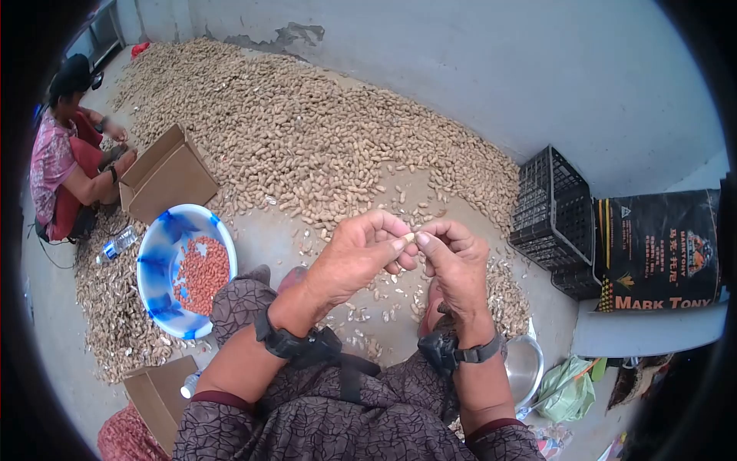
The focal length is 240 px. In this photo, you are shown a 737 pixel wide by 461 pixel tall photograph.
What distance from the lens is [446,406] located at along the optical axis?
0.295m

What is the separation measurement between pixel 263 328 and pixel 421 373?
1.004 ft

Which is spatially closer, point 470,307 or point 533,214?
point 470,307

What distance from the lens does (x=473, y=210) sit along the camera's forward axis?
2.825 ft

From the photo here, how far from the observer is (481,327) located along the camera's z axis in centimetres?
23.5

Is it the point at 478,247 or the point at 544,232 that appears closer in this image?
the point at 478,247

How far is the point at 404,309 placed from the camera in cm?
70.5

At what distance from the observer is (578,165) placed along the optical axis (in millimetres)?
715

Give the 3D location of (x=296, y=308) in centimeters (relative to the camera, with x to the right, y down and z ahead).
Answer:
(-7.3, 7.1, 19.8)

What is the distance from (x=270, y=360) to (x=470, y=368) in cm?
23.7

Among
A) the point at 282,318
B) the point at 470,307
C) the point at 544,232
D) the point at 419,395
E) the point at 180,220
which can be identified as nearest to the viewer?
the point at 282,318

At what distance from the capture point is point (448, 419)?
0.301 metres

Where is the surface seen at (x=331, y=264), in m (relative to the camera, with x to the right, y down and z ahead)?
(-0.041, 0.030, 0.207)

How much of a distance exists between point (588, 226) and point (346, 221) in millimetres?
1032

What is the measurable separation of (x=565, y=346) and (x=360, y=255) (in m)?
1.170

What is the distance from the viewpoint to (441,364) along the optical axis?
25.7 cm

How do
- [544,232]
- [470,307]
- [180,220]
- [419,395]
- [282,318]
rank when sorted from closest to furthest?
[282,318] → [470,307] → [419,395] → [180,220] → [544,232]

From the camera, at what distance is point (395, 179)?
0.819m

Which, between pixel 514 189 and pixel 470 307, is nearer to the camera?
pixel 470 307

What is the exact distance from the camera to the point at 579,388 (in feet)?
1.706

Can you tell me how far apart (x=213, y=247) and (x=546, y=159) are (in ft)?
4.101

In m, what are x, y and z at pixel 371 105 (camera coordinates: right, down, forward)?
(-0.024, -0.488, 0.827)

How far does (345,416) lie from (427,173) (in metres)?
0.800
